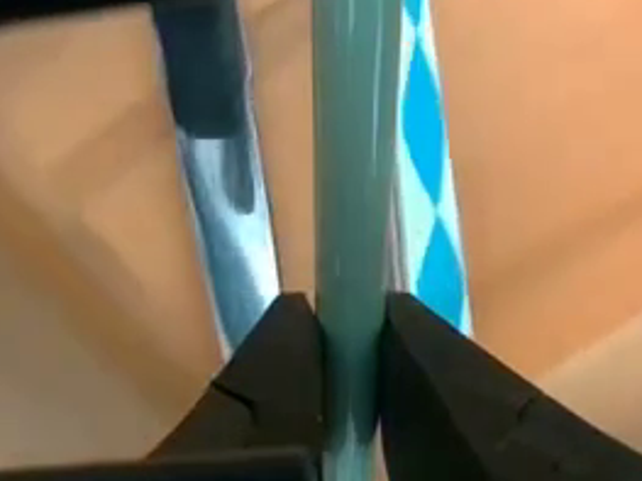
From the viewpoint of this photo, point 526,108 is 6 inches away.
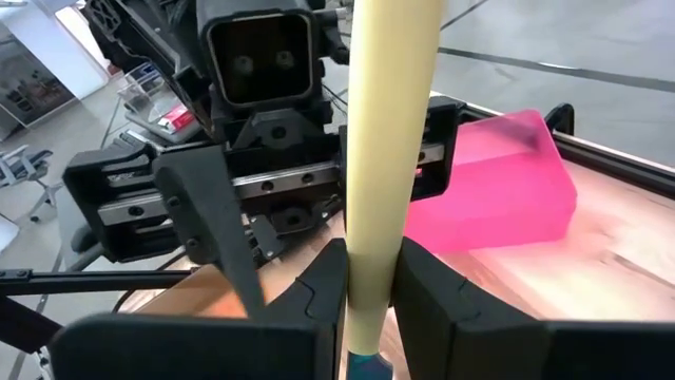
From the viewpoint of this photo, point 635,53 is 76 inches away.
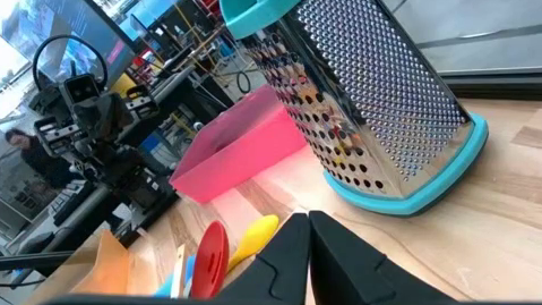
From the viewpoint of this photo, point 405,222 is 12 inches away.
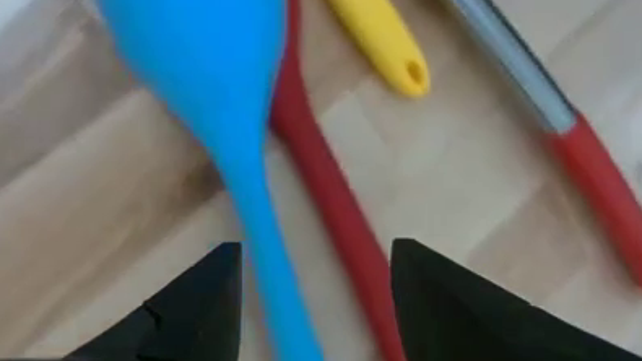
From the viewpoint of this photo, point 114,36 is 6 inches away.
